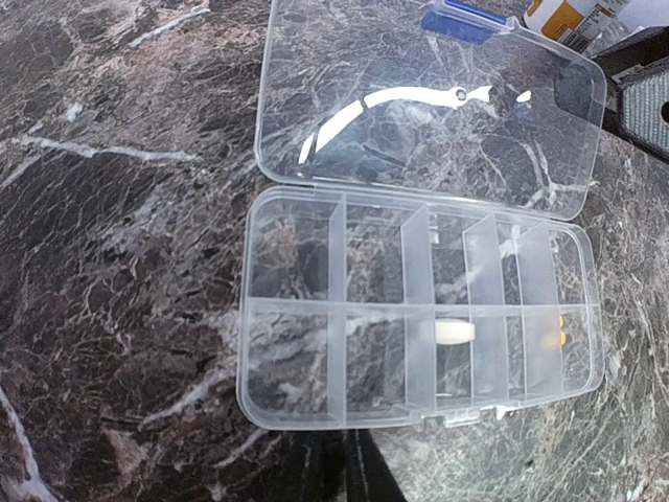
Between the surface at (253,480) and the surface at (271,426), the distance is 0.019 m.
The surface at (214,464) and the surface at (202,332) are 0.040 m apart.
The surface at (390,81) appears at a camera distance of 0.142 m.
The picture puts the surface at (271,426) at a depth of 0.093 m.
